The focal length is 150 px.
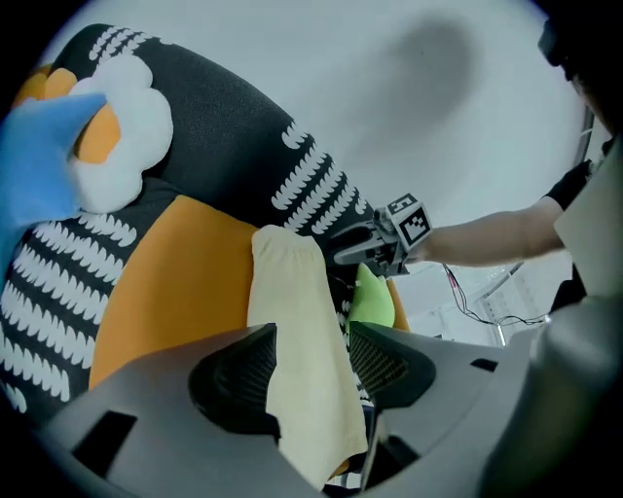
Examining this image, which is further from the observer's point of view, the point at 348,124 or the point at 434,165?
the point at 434,165

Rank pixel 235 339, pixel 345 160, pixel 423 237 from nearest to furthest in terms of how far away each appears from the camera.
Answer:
pixel 235 339, pixel 423 237, pixel 345 160

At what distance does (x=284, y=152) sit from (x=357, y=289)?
48.7cm

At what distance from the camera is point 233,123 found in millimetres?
212

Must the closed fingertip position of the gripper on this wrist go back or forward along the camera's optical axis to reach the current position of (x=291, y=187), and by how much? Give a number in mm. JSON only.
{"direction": "forward", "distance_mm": 214}

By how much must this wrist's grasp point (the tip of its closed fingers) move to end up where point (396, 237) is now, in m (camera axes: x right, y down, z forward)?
(0.145, -0.078, 0.131)

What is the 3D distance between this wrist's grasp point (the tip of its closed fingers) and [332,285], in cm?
44.3

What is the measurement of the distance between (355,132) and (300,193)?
21.4cm

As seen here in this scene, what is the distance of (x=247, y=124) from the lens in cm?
22.5

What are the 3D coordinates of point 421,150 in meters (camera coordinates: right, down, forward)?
(0.333, -0.305, 0.327)

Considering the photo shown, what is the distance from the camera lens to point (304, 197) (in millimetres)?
348

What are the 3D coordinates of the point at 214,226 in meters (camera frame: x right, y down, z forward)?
(-0.159, -0.042, 0.215)

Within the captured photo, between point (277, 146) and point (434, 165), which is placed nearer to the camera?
point (277, 146)

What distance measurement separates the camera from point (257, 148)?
0.841ft

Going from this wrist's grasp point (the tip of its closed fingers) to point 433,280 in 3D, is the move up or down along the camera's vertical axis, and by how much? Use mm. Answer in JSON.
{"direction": "down", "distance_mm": 144}

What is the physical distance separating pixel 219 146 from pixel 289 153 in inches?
5.77

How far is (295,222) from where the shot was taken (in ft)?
1.26

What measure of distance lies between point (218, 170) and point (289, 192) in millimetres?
164

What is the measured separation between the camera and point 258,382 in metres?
0.07

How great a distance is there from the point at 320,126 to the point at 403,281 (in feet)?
3.52

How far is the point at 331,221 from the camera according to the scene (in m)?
0.41

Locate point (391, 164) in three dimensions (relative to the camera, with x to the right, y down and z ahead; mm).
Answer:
(241, -259, 369)

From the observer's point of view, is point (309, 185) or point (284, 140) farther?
point (309, 185)

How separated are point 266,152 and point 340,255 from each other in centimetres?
26.2

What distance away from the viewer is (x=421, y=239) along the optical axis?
0.24m

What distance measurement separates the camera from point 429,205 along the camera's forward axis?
490mm

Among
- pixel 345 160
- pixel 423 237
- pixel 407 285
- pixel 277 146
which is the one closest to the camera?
pixel 423 237
